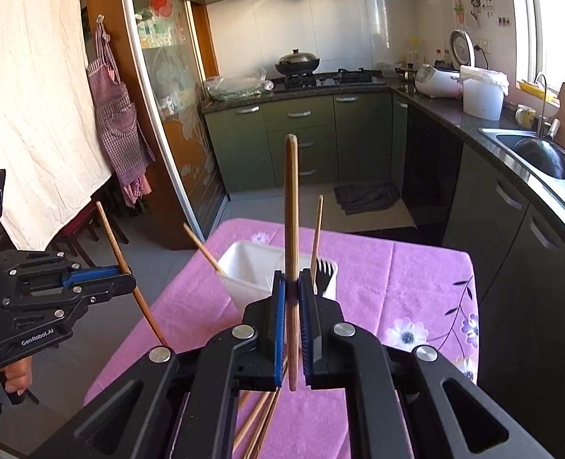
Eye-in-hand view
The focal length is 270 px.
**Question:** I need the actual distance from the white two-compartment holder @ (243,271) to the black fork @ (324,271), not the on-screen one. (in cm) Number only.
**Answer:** 12.3

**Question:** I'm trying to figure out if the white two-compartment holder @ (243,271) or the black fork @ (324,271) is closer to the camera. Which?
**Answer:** black fork

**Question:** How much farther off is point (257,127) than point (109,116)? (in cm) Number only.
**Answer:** 66.3

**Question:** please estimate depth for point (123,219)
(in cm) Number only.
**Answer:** 218.5

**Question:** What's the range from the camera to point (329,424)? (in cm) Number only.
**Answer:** 28.0

